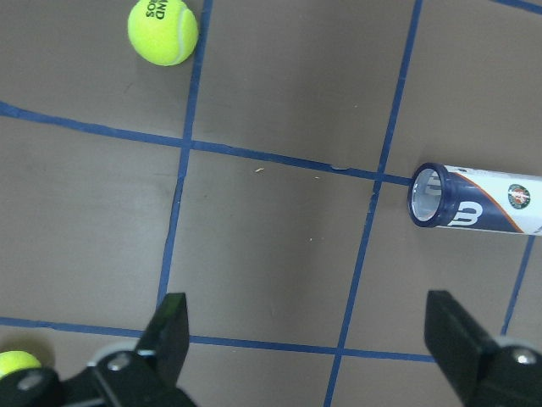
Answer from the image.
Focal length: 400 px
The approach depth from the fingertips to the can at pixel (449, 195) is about 28.6 centimetres.
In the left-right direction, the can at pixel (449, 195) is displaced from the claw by 17.1 centimetres to the right.
